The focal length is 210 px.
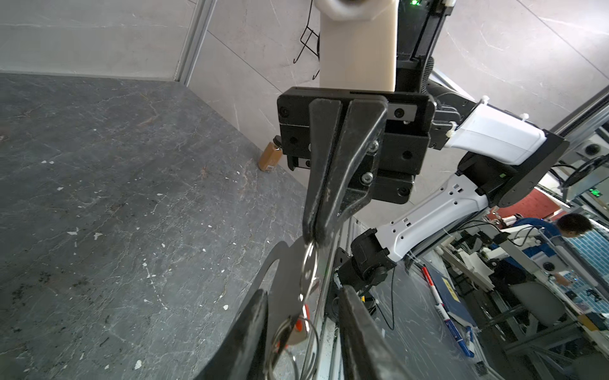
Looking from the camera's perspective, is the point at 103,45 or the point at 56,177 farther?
the point at 103,45

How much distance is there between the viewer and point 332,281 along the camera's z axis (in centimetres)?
49.1

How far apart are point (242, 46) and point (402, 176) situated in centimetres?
74.4

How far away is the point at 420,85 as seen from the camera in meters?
0.202

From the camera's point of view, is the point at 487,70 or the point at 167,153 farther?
the point at 487,70

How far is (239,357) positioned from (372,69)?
14.3 centimetres

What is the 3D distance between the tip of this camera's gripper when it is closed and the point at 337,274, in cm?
43.6

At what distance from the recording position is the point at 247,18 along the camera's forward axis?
26.44 inches

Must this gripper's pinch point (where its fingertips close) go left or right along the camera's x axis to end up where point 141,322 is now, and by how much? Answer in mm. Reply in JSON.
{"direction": "left", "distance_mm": 199}

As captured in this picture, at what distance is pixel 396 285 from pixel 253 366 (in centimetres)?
69.1

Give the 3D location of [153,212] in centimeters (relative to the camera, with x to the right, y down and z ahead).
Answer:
(-25.9, 5.1, 36.6)

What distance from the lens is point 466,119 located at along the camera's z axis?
26.0cm

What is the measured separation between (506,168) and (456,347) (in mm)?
534

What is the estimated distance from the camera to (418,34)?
181 millimetres

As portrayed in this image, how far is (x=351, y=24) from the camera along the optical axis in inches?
4.48

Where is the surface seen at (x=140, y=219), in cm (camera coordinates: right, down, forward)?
(-26.5, 6.0, 34.5)

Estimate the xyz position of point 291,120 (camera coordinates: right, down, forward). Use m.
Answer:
(-0.009, -0.038, 0.146)

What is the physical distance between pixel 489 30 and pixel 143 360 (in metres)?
0.891

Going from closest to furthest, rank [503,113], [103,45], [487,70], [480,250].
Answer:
[503,113]
[103,45]
[487,70]
[480,250]

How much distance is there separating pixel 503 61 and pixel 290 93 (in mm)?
698

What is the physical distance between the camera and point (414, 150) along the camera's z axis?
138mm

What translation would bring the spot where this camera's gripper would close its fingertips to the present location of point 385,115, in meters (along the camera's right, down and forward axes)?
(0.045, -0.084, 0.023)

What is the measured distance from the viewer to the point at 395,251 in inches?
16.28

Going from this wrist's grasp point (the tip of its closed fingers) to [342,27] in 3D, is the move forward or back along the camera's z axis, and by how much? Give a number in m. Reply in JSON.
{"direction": "forward", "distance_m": 0.022}

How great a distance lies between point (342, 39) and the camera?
121 mm

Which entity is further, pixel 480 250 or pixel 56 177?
pixel 480 250

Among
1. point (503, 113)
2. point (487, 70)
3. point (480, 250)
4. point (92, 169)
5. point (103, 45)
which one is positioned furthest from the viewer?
point (480, 250)
